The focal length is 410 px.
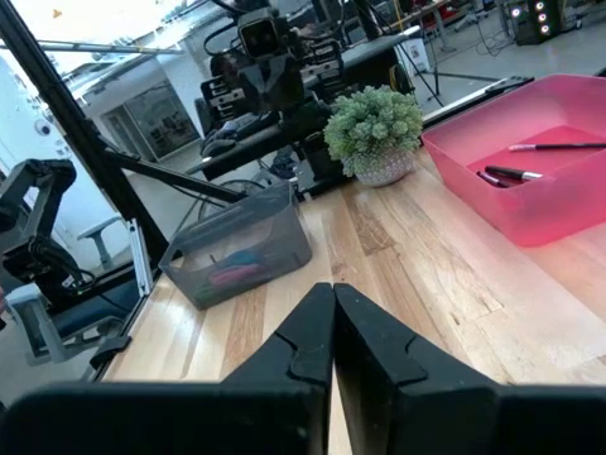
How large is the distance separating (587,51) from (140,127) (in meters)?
4.595

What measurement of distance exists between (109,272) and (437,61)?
6.015 metres

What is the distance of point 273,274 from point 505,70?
4.712m

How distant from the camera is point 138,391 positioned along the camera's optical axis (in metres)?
0.035

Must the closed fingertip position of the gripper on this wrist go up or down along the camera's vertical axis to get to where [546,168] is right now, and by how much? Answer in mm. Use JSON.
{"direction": "up", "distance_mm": 87}

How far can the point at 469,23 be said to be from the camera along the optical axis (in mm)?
5974

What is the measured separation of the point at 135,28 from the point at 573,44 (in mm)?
4499

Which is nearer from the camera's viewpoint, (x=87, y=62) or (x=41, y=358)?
(x=41, y=358)

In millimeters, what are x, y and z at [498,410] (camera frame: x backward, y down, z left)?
(-36, 16, -17)

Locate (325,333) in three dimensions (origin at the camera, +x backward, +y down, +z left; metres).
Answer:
(-0.076, 0.020, -0.004)

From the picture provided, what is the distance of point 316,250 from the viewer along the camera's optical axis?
560 mm

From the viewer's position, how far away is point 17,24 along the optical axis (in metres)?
0.631

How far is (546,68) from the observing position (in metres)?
3.783

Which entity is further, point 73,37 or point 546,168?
point 73,37

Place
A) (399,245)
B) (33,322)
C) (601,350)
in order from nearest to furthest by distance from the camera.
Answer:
(601,350) → (399,245) → (33,322)

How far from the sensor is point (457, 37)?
603.5 cm

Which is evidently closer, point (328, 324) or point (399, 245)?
point (328, 324)

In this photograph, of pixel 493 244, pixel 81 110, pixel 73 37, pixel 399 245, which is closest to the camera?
pixel 493 244

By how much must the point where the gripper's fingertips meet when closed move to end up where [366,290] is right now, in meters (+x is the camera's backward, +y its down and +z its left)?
(-0.319, 0.046, -0.057)

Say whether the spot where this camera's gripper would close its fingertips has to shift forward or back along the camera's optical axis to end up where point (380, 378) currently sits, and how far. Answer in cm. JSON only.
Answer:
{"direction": "back", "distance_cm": 4.3}

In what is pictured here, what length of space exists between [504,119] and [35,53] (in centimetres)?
71.8

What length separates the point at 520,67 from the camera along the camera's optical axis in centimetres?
415.7

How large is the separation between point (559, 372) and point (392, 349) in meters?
0.250

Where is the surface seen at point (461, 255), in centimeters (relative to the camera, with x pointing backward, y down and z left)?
(-40.7, 2.8, -15.6)

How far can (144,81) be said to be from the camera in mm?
4682

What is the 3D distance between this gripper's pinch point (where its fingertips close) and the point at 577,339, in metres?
0.245

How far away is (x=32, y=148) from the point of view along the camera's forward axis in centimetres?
391.4
